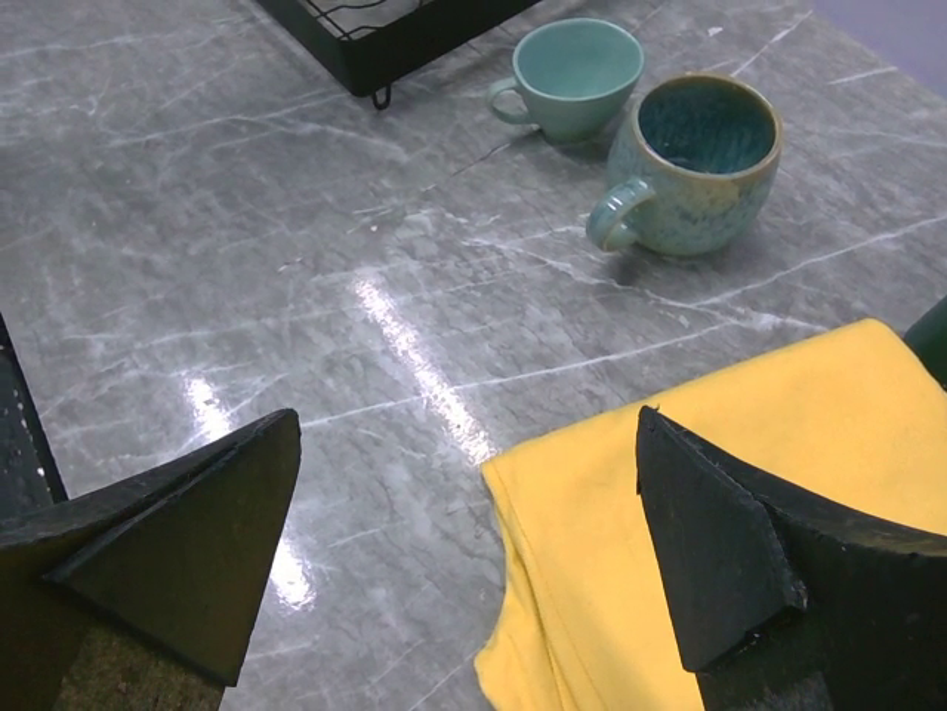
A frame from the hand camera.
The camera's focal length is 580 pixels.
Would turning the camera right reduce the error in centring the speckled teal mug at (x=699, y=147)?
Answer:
yes
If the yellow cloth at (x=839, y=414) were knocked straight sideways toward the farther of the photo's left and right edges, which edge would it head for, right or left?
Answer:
left
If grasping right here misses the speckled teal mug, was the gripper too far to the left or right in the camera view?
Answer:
left
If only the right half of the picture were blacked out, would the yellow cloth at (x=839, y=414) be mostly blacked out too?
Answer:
yes
